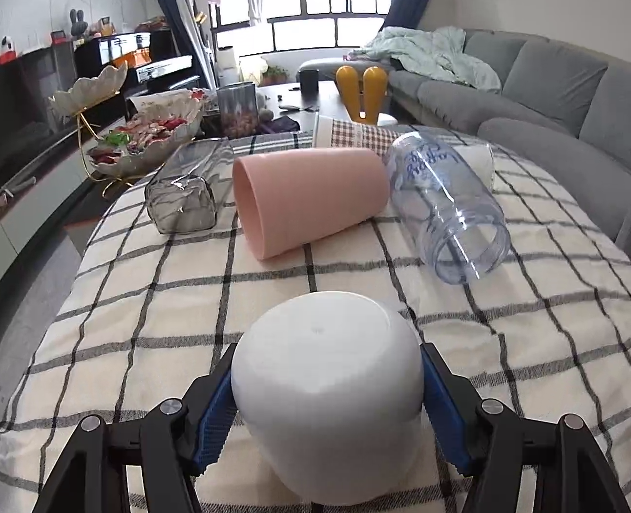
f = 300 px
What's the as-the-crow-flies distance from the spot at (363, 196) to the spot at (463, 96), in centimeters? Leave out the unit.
126.0

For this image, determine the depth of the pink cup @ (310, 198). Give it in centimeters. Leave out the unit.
19.2

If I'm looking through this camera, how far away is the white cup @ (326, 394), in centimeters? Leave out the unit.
7.2

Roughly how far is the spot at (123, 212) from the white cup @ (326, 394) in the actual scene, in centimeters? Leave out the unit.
33.9

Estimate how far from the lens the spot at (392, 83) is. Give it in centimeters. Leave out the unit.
192.7

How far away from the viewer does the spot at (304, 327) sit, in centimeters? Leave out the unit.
9.1

